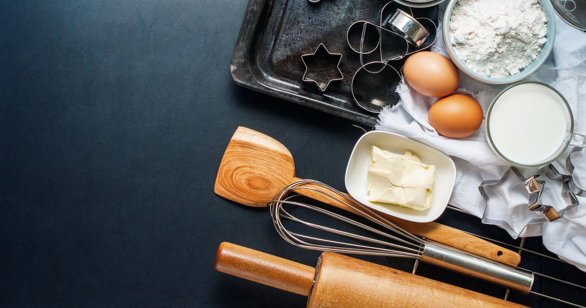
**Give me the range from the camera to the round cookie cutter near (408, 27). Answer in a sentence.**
From the viewpoint of this photo, the round cookie cutter near (408, 27) is 441 millimeters away.

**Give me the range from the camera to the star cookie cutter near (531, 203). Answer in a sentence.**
From the viewpoint of this photo, the star cookie cutter near (531, 203) is 423 millimeters away.

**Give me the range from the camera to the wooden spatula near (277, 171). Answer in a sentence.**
From the viewpoint of this photo, the wooden spatula near (277, 171) is 471 millimeters away.

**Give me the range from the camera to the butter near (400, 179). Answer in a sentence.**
From the viewpoint of this photo, the butter near (400, 179) is 443 millimeters away.

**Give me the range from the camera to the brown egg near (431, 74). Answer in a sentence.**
From the viewpoint of this photo, the brown egg near (431, 74) is 419 millimeters away.

